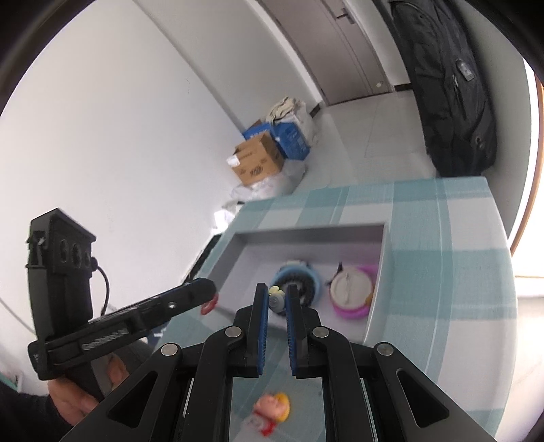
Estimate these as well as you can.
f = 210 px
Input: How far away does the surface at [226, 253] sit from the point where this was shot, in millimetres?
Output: around 250 mm
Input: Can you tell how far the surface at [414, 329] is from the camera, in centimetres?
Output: around 13.5 cm
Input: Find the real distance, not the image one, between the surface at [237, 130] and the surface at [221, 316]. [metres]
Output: around 1.333 m
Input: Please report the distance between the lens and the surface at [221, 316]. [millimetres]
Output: around 261 mm
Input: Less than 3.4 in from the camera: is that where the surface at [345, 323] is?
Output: no
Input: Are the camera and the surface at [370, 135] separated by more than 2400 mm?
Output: no
